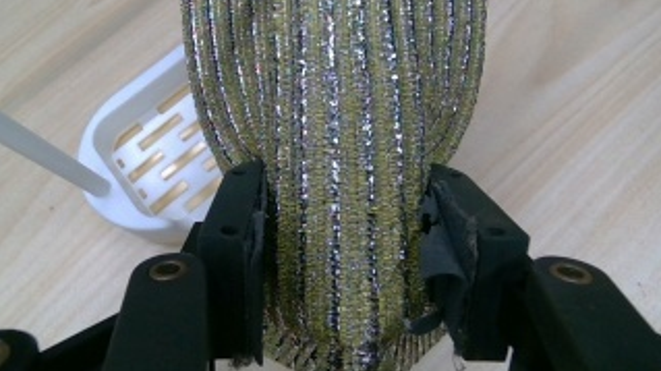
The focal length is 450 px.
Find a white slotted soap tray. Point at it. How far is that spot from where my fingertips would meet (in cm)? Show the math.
Where the fingertips would meet: pixel (345, 202), depth ~ 11.2 cm
White slotted soap tray: pixel (144, 150), depth ~ 19.0 cm
Forward = object depth - fingertip depth = 19.0 - 11.2 = 7.8 cm
Right of the fingertips ~ -7.8 cm
Down from the fingertips ~ -1.7 cm
Total distance = sqrt(forward**2 + right**2 + down**2) = sqrt(7.8**2 + (-7.8)**2 + (-1.7)**2) = 11.2 cm
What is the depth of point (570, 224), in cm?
17.1
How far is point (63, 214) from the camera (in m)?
0.20
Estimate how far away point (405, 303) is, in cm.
8.6
